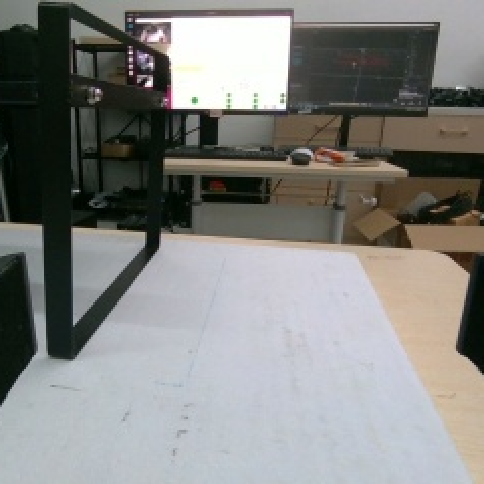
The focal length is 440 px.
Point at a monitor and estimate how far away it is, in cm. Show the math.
Pixel: (361, 63)
Opposite edges: (291, 69), (432, 69)
Size in pixels = 432 - 291 = 141 px
True size ≈ 49.1 cm
Distance from the camera = focal length × true size / size in pixels = 440 × 49.1 / 141 = 153.2 cm
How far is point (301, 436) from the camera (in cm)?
19.2
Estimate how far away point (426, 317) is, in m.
0.353
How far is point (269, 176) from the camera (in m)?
1.316
